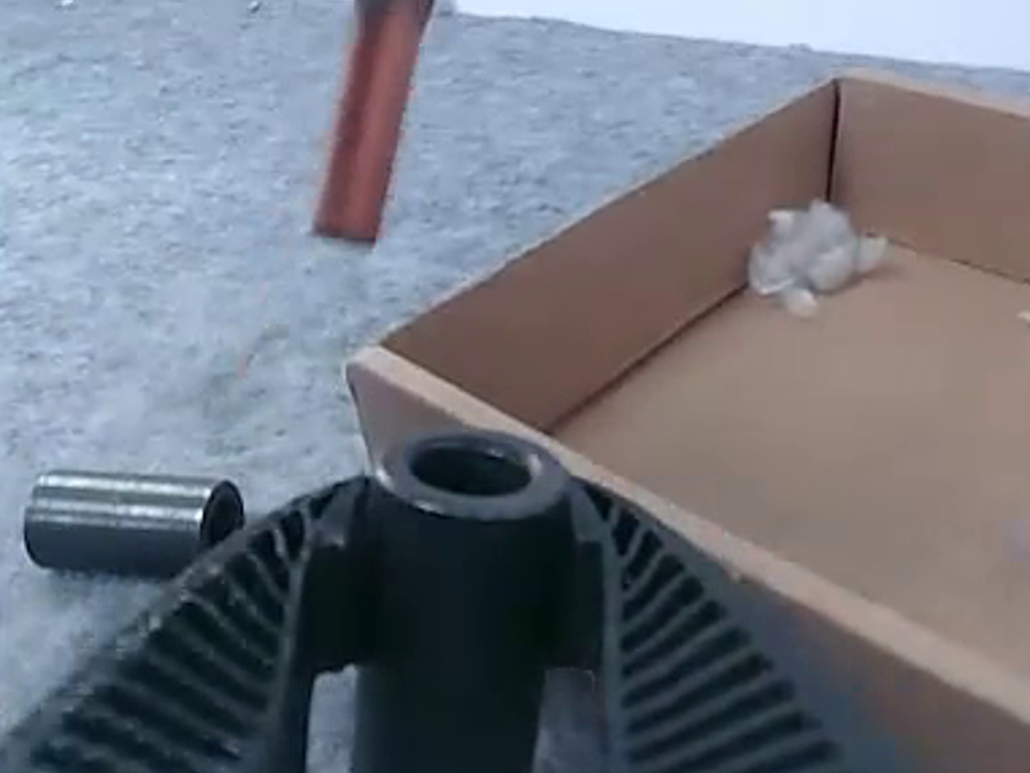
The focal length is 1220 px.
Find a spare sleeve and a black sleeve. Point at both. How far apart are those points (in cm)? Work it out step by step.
Spare sleeve: at (131, 522), depth ≈ 19.9 cm
Black sleeve: at (458, 668), depth ≈ 11.3 cm
Offset in the image plane ≈ 5.5 cm
Depth offset = 19.9 − 11.3 = 8.6 cm
Straight-line distance = √(offset in the image plane² + depth offset²) = √(5.5² + 8.6²) = 10.2 cm
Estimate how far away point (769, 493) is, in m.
0.21
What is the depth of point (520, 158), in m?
0.35
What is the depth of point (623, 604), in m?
0.10
